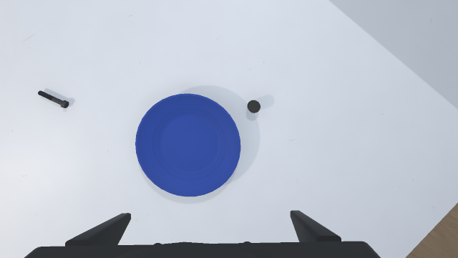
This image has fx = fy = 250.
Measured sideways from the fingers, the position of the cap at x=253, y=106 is 5cm right.
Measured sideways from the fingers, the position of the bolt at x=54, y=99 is 27cm left.
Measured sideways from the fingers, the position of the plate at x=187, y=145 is 6cm left.
